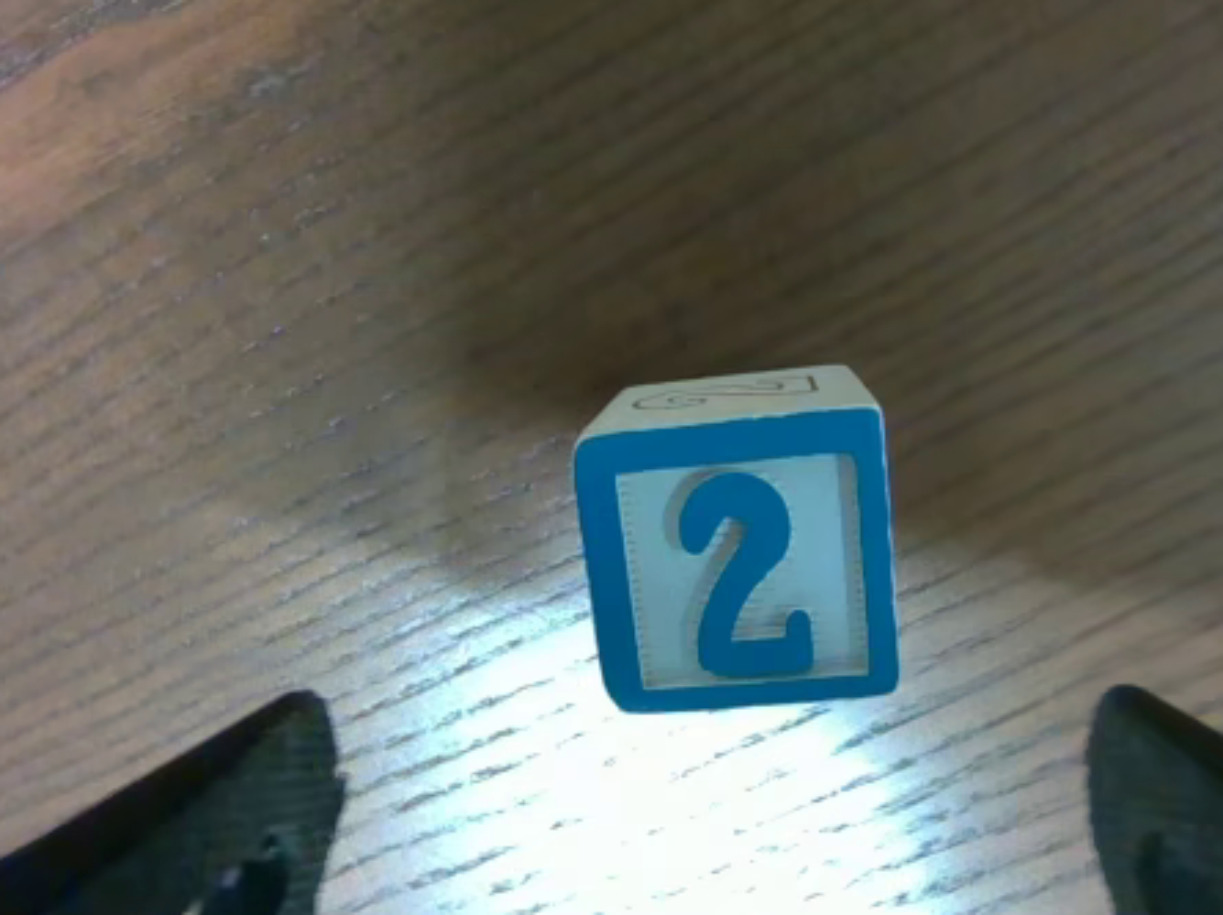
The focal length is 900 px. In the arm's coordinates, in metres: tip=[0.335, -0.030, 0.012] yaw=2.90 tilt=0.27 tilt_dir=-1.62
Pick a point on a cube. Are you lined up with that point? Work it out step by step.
Cube: pixel (729, 465)
Where the gripper would land: (710, 664)
Offset right in the picture ~ 0.003 m
Offset up in the picture ~ 0.034 m
Picture right, in the arm's axes = (cos(yaw), sin(yaw)) = (cos(2.90), sin(2.90)) = (-0.971, 0.239)
Picture up, in the arm's axes = (-sin(yaw), cos(yaw)) = (-0.239, -0.971)
Move = offset right * picture right + offset up * picture up = 0.003 * (-0.971, 0.239) + 0.034 * (-0.239, -0.971) = (-0.011, -0.032) m
Goal = tip + move = (0.335, -0.030) + (-0.011, -0.032) = (0.324, -0.062) m
Length of the move = sqrt((-0.011)**2 + (-0.032)**2) = 0.034 m
Lined up (within 0.02 m)? 0.034 >= 0.02, so no
